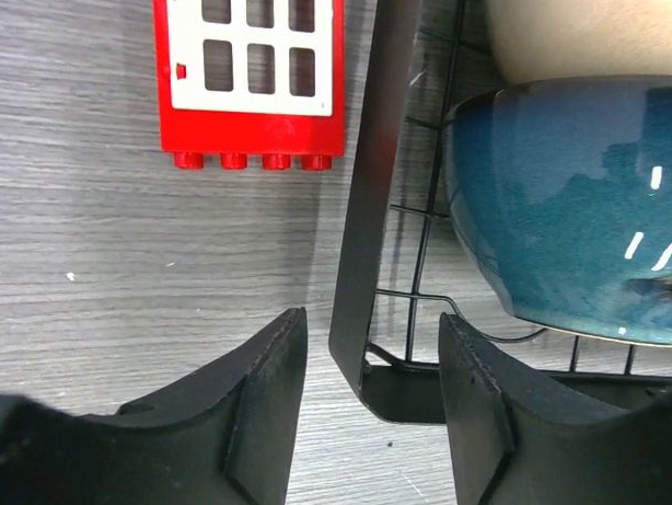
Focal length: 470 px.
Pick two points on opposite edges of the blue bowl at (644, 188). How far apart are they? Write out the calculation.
Real size: about 7.3 cm
Opposite edges: (643, 77), (643, 344)
Apparent size = 344 - 77 = 267 px
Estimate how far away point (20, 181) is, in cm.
17.3
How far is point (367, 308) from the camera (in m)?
0.158
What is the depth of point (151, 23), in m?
0.178
